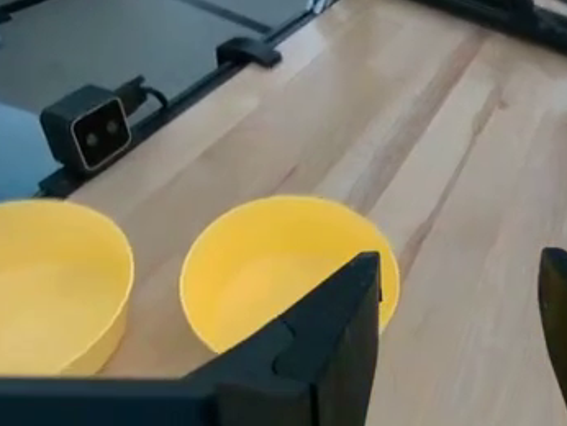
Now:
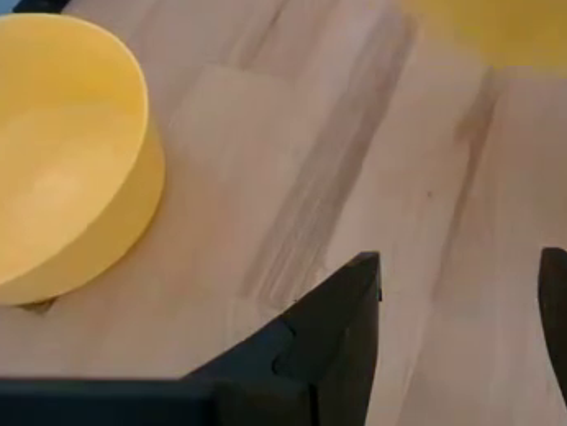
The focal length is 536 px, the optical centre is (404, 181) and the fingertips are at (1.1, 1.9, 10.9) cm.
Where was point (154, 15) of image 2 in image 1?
[144, 208]
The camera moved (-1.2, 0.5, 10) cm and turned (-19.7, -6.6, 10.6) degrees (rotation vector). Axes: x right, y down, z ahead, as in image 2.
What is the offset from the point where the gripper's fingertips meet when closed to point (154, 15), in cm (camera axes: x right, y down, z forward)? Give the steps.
In image 1: (144, 208)
Lens distortion: small
With the camera's turn undone = (144, 208) rotated by (19.7, 6.6, -10.6) degrees = (203, 65)
Disparity in y = 65 - 15 = 50 px
Pixels from centre = 65 - 181 = -116 px
Depth = (focal length * move down - pixels from centre * move ahead) / disparity = (536 * 0.5 - (-116) * 10) / 50 = (268 - (-1160)) / 50 = 1428 / 50 = 28.6 cm
Right of the camera ~ -13.5 cm
Down from the camera ~ -8.9 cm
From the fingertips = (right, down, depth) - fingertips = (-13.5, -8.9, 28.6) - (1.1, 1.9, 10.9) = (-14.6, -10.8, 17.7) cm
Between the fingers? no
